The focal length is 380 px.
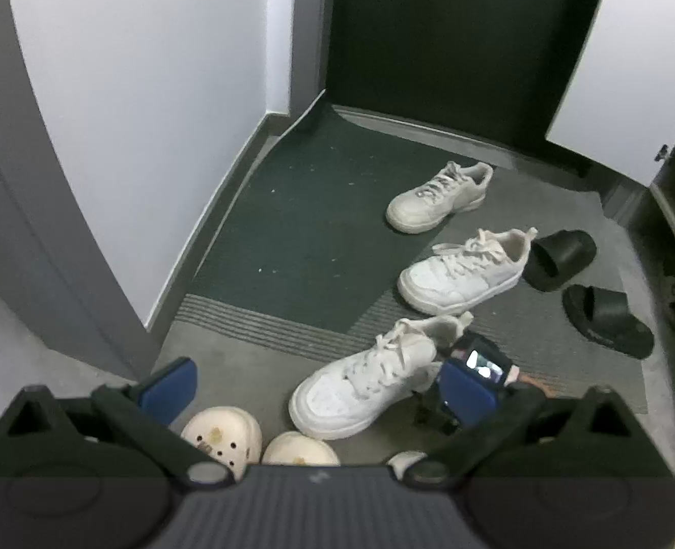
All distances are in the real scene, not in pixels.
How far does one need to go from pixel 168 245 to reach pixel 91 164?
24.8 centimetres

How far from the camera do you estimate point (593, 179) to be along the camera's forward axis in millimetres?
986

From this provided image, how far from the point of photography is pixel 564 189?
3.177 feet

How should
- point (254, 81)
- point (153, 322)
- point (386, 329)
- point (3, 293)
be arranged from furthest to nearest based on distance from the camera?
point (254, 81)
point (386, 329)
point (153, 322)
point (3, 293)

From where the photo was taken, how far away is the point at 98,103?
30.3 cm

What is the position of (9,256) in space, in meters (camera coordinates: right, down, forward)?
(-0.347, -0.019, 0.289)

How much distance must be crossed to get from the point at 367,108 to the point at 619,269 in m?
0.87

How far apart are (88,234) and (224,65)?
0.43 meters

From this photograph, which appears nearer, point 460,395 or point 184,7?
point 460,395

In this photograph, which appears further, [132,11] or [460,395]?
[132,11]

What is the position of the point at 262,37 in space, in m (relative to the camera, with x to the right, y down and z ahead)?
(-0.165, -0.540, 0.729)

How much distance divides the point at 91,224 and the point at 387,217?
22.85 inches

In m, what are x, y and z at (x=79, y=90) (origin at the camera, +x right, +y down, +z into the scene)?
(-0.245, -0.177, 0.266)

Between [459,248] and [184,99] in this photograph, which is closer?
[184,99]

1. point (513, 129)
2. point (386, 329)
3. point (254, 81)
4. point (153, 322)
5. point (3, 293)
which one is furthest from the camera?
point (513, 129)

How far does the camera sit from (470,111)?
1.00 meters

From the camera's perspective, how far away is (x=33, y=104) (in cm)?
20.6

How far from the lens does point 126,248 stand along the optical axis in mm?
433

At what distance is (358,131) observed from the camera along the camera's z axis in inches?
38.42

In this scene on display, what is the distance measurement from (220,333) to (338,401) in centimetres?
24.2

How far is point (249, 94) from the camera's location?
0.75 m

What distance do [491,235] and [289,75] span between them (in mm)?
592

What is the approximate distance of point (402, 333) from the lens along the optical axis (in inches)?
20.39
